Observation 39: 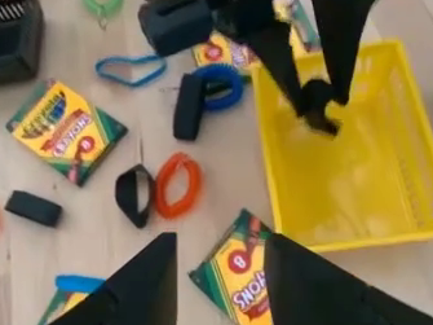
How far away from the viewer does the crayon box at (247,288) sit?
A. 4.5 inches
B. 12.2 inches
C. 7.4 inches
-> B
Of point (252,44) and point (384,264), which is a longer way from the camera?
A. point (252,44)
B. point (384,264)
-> B
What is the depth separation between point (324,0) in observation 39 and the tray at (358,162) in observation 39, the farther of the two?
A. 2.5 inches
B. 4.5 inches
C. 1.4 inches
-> B
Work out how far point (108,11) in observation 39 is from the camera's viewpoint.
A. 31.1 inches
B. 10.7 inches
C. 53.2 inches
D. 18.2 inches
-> D
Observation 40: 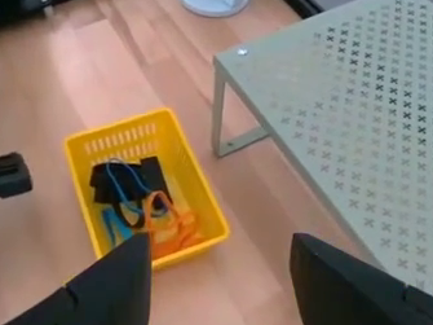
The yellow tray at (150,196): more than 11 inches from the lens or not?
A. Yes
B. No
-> A
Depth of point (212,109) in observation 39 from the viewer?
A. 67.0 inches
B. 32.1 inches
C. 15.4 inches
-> C
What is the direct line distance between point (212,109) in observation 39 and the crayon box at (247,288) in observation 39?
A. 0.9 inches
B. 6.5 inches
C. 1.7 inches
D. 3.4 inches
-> B
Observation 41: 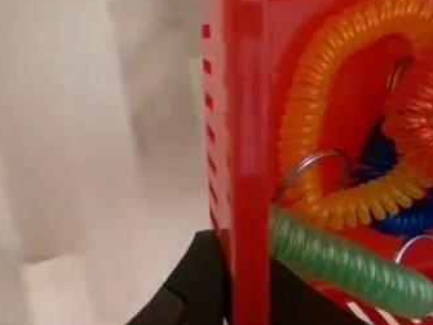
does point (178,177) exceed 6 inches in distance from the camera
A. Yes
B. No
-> A
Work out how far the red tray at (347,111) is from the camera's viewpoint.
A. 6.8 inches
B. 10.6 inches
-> A
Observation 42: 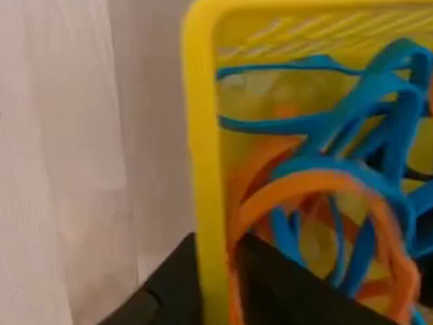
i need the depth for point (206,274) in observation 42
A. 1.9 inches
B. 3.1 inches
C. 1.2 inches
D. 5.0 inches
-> B
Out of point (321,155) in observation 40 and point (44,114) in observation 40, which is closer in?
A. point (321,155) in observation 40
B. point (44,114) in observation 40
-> A
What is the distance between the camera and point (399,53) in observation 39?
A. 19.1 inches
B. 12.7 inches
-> B
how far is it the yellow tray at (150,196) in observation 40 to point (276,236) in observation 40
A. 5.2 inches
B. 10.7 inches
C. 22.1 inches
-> A
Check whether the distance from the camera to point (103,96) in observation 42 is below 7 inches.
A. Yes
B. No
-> B
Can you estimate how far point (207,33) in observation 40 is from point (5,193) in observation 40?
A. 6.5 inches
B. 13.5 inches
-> B
